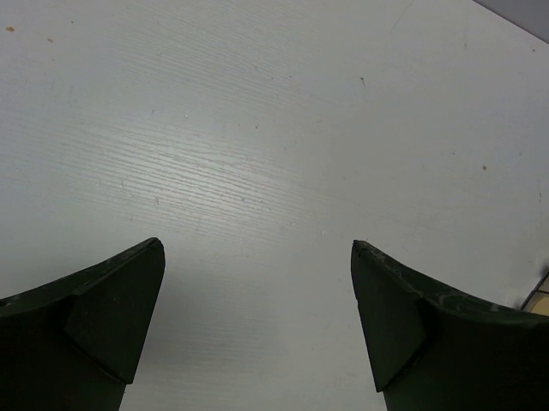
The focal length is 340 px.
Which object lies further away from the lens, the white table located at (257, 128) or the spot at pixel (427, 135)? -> the spot at pixel (427, 135)
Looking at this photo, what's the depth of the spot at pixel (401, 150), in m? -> around 0.390 metres
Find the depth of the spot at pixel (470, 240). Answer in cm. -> around 41.9 centimetres
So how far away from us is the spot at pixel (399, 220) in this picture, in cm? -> around 38.4 centimetres
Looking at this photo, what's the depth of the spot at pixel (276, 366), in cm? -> around 32.8 centimetres
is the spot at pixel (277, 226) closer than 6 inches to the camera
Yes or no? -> no
